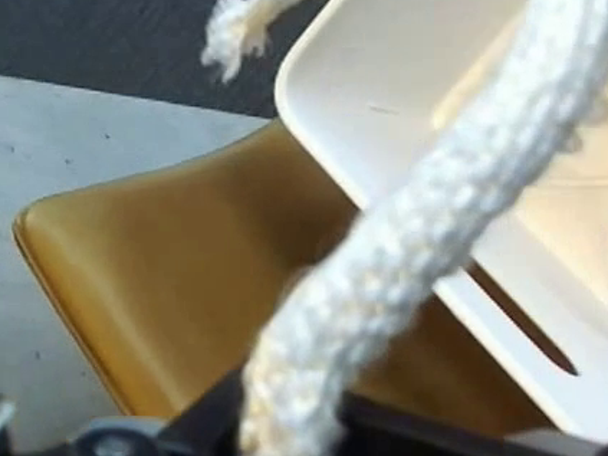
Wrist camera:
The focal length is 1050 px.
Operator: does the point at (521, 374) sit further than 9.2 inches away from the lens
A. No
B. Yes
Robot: B. Yes
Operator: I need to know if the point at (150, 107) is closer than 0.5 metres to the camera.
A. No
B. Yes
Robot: A. No
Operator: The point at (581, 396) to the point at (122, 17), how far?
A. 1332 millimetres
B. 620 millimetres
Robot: A. 1332 millimetres
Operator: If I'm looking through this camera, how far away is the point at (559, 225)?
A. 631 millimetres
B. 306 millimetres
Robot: A. 631 millimetres
